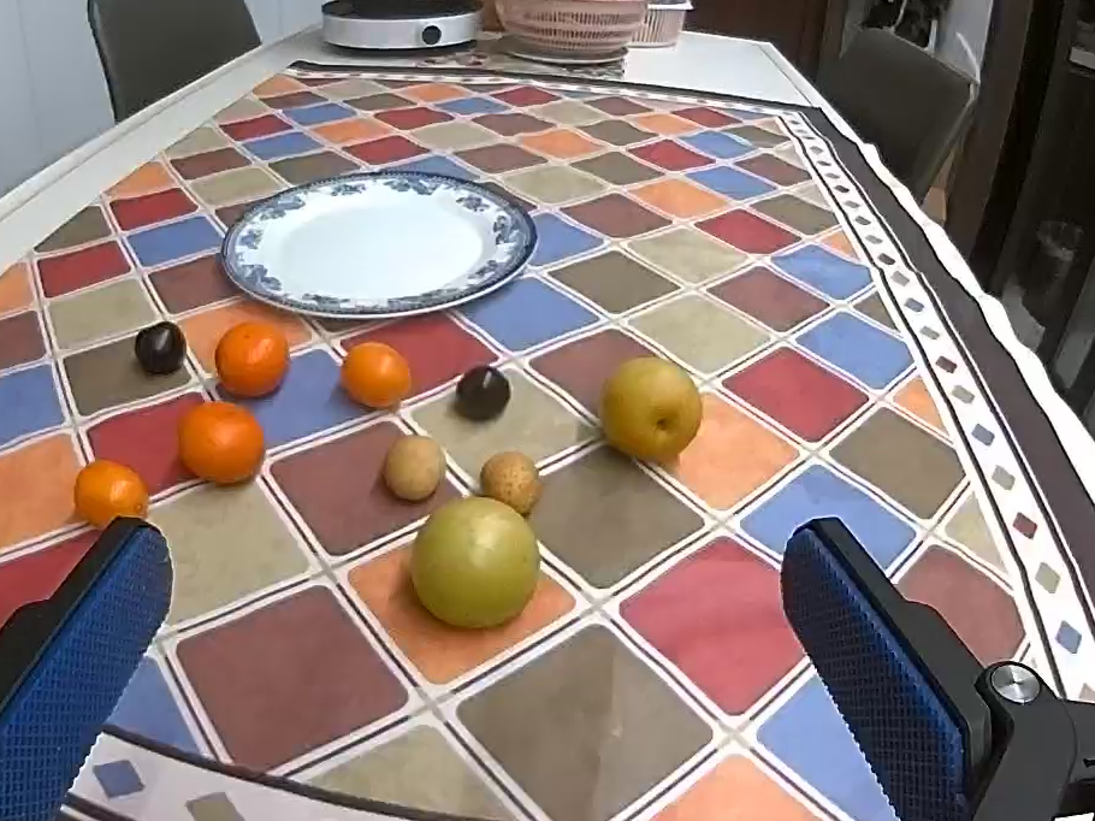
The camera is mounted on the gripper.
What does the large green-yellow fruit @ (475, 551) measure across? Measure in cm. Around 4.6 cm, I'd say.
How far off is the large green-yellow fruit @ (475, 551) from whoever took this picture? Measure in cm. The camera is 25.0 cm from the large green-yellow fruit @ (475, 551).
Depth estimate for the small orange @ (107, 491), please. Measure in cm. That's 28.0 cm.
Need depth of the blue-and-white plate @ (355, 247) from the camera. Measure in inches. Somewhere near 20.3 in.
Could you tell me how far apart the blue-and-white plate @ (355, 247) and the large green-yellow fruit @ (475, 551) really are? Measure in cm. I get 30.6 cm.
